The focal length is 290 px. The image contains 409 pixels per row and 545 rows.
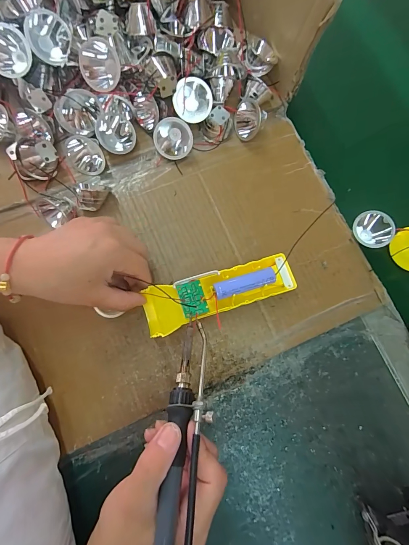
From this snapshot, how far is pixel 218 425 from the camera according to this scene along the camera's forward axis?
0.29 metres

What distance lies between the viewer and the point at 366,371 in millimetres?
302

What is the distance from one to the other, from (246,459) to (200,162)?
0.33 metres

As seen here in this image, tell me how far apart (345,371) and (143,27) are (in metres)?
0.42

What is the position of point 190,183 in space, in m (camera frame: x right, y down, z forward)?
(-0.017, -0.107, 0.343)

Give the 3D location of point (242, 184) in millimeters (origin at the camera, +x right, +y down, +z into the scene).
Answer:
(45, -106, 344)

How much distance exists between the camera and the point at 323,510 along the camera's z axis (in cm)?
27.3

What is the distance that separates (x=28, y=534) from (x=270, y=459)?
207mm

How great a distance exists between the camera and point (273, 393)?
30.1 centimetres

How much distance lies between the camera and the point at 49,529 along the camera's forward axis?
0.21 m

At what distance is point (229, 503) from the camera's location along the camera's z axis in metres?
0.28

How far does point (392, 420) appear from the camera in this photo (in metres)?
0.29

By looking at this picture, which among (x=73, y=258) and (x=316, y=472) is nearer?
(x=73, y=258)

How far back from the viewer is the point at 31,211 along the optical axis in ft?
1.05

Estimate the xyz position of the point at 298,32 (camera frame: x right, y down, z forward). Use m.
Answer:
(0.095, -0.243, 0.290)

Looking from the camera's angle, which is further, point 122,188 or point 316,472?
point 122,188

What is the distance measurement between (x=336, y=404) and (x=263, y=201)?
0.768ft

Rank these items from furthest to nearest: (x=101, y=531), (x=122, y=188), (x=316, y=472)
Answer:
(x=122, y=188) > (x=316, y=472) > (x=101, y=531)

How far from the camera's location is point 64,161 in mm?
323

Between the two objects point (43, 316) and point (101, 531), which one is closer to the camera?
point (101, 531)

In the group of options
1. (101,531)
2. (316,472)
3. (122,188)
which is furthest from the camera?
(122,188)

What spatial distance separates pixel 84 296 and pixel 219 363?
0.15m

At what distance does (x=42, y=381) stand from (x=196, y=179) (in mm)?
276
